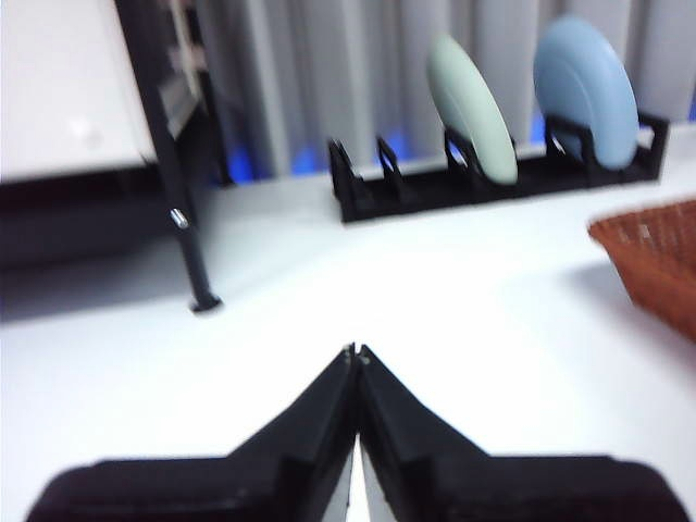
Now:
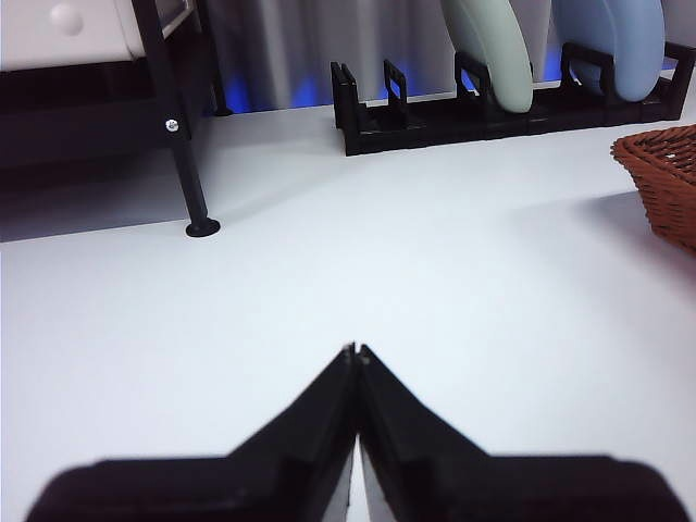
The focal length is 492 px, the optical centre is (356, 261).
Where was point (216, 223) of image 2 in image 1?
[219, 299]
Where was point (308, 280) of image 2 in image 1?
[306, 357]
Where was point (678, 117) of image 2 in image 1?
[657, 182]
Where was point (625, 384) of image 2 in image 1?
hidden
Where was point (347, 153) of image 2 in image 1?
[344, 223]
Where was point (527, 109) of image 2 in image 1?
[512, 180]
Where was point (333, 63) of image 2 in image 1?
[329, 141]
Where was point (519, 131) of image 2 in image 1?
[506, 196]
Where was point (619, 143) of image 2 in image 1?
[594, 224]
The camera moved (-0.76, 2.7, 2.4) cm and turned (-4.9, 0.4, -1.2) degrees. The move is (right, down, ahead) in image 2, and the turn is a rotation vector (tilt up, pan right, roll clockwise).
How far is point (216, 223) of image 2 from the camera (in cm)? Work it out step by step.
Same point in image 1: (219, 299)
Lens distortion: small
With the camera's turn undone = (219, 299) rotated by (4.9, -0.4, 1.2) degrees = (215, 254)
Parallax in y = 254 - 223 = 31 px
Pixels from centre = 254 - 261 = -7 px
Depth = (focal length * move down - pixels from centre * move ahead) / parallax = (492 * 2.7 - (-7) * 2.4) / 31 = (1328.4 - (-16.8)) / 31 = 1345.2 / 31 = 43.4 cm
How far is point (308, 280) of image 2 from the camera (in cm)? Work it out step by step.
Same point in image 1: (306, 357)
Lens distortion: small
With the camera's turn undone = (306, 357) rotated by (4.9, -0.4, 1.2) degrees = (302, 313)
Parallax in y = 313 - 280 = 33 px
Pixels from centre = 313 - 261 = 52 px
Depth = (focal length * move down - pixels from centre * move ahead) / parallax = (492 * 2.7 - 52 * 2.4) / 33 = (1328.4 - 124.8) / 33 = 1203.6 / 33 = 36.5 cm
